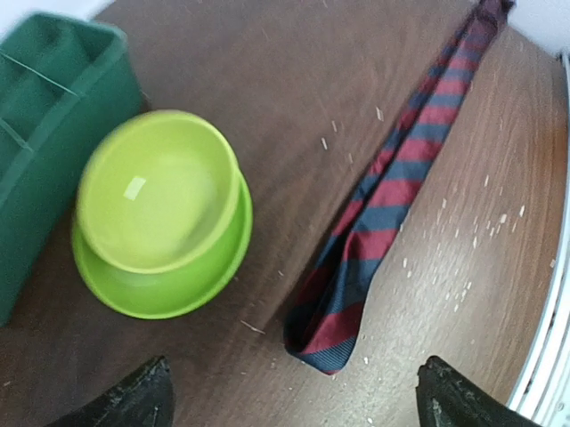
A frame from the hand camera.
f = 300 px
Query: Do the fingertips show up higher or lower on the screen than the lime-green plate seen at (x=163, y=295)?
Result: lower
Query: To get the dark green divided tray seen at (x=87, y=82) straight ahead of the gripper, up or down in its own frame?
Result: up
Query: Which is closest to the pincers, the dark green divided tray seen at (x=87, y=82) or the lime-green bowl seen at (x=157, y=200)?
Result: lime-green bowl
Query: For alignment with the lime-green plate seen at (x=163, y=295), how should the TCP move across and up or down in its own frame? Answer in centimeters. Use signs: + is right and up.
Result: -9.8, -4.7
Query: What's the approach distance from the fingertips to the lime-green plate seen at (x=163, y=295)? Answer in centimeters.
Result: 9.9
